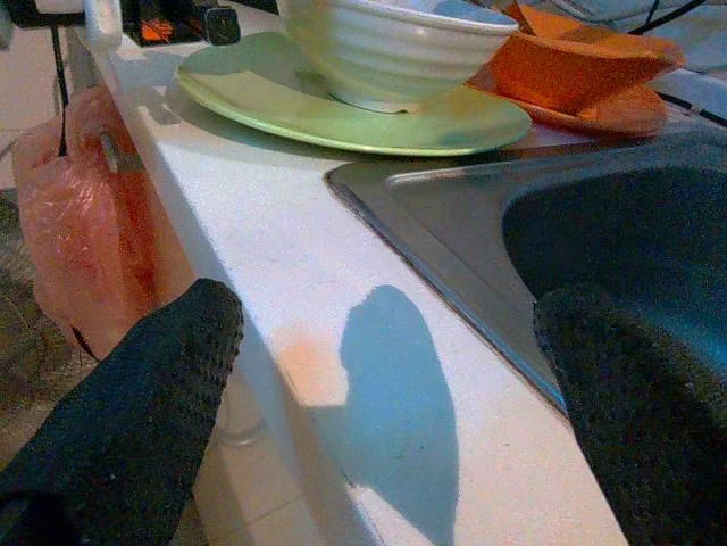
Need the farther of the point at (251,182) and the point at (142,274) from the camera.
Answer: the point at (142,274)
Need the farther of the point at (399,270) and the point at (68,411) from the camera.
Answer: the point at (399,270)
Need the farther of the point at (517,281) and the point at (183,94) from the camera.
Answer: the point at (183,94)
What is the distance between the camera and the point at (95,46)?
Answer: 18.6 centimetres
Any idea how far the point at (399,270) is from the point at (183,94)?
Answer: 19.6 centimetres
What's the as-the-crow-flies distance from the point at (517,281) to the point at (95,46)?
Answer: 19.6 centimetres
